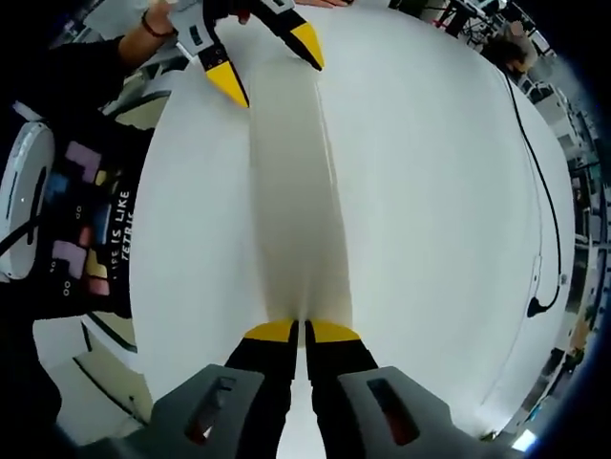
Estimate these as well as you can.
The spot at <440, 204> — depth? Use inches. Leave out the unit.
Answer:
6.2
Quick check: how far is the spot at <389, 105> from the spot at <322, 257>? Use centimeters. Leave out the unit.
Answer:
16.5
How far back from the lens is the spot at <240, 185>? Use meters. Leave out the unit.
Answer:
0.158
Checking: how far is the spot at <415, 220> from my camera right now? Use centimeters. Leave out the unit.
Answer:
15.7
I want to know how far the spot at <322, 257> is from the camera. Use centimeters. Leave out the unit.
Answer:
13.3
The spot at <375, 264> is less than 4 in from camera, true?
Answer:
Nope.
